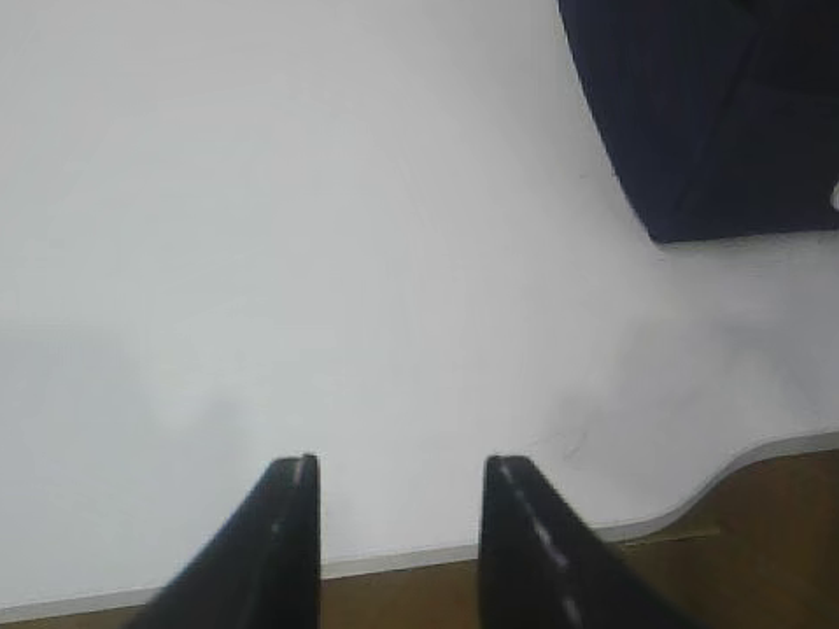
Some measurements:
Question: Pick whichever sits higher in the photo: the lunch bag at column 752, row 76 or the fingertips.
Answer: the lunch bag at column 752, row 76

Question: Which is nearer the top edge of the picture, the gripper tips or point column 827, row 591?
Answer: the gripper tips

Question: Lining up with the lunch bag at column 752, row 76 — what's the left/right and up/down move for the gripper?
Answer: 12.3 centimetres to the right, 3.5 centimetres up

